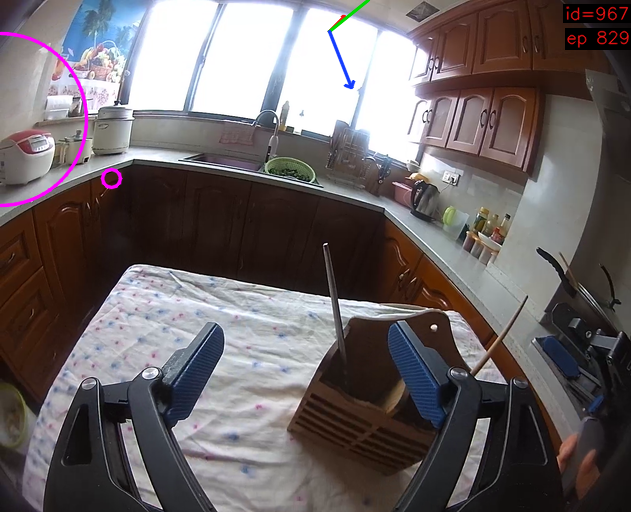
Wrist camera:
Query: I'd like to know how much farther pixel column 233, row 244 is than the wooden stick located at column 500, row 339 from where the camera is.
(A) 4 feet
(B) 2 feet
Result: A
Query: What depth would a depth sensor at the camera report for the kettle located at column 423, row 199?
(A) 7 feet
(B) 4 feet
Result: B
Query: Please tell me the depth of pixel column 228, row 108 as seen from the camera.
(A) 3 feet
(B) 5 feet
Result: B
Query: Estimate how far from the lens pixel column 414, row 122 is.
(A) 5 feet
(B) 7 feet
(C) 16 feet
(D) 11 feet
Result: A
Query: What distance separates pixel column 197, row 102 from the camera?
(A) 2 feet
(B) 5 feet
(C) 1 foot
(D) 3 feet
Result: B
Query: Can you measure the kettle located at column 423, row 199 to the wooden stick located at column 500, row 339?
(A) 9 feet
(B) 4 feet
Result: B
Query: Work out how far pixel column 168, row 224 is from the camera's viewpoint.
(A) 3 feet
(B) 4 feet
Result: B
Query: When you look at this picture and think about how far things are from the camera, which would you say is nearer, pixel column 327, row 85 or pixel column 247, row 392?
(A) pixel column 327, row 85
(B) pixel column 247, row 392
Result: B
